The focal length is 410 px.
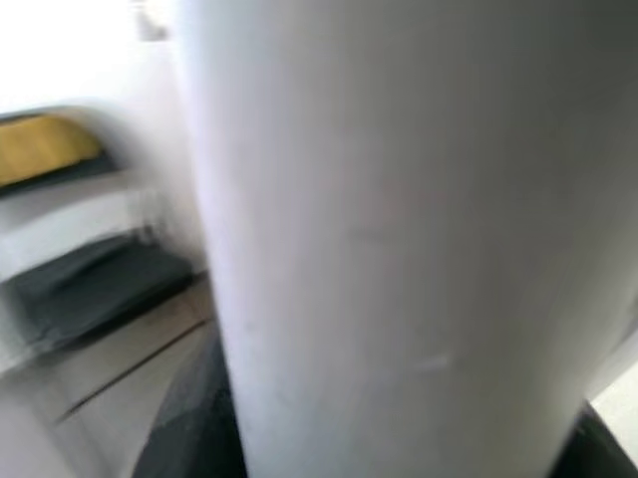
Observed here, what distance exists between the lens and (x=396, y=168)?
2.45 inches

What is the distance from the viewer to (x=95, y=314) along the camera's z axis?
83.2 centimetres

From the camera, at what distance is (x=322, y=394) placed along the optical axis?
0.077 m

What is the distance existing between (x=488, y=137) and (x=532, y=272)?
2.5 cm

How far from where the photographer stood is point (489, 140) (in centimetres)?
6.2

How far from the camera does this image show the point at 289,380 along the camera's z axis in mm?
65

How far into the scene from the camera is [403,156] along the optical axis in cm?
6.3

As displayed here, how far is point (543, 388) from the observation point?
0.074 metres

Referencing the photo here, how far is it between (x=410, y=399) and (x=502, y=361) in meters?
0.018

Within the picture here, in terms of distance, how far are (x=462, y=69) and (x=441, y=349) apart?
0.148 feet

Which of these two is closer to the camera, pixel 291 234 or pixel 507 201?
pixel 291 234

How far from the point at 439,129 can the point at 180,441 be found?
2.55 inches

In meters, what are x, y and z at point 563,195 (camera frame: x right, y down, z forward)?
(0.039, -0.007, 0.064)

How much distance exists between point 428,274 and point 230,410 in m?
0.043

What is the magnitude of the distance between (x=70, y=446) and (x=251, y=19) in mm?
1148

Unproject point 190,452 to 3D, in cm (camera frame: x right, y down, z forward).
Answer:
(-2.1, 3.5, 6.5)

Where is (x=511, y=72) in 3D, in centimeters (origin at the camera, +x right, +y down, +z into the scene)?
(2.7, -2.4, 5.7)

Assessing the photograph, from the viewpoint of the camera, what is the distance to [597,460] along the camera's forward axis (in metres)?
0.063

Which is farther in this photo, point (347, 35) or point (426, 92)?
point (426, 92)

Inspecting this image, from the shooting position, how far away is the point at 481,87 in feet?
0.190

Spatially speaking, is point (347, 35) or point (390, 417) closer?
point (347, 35)
